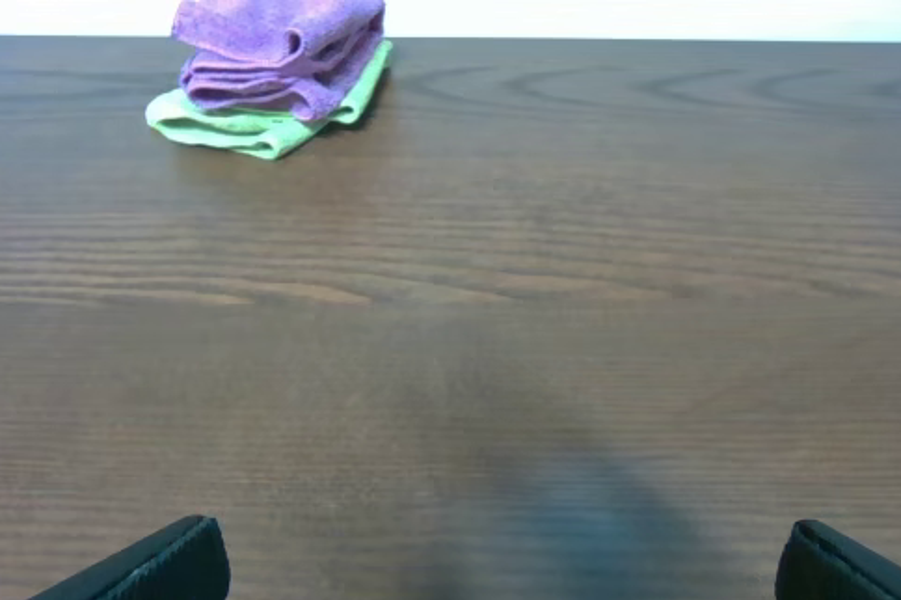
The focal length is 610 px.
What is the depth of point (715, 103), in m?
0.483
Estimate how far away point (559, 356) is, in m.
0.294
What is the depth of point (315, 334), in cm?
29.9
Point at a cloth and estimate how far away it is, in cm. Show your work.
Pixel: (222, 82)
Edges: (189, 95), (362, 72)
Size in pixels = √((362 − 189)² + (95 − 72)²) = 175 px
True size ≈ 11.7 cm
Distance = focal length × true size / size in pixels = 610 × 11.7 / 175 = 40.8 cm
